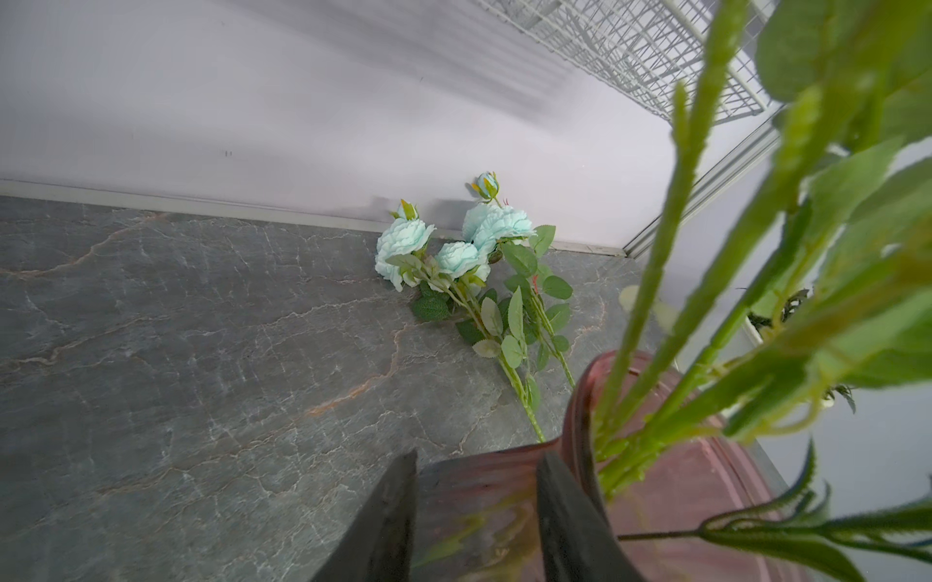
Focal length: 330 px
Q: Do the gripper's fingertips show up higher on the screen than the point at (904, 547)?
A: yes
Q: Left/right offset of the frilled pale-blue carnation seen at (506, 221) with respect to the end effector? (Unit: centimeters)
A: right by 4.5 cm
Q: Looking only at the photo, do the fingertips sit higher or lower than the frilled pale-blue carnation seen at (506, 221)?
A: lower
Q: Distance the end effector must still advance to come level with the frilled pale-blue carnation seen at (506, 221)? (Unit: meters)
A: roughly 0.322 m
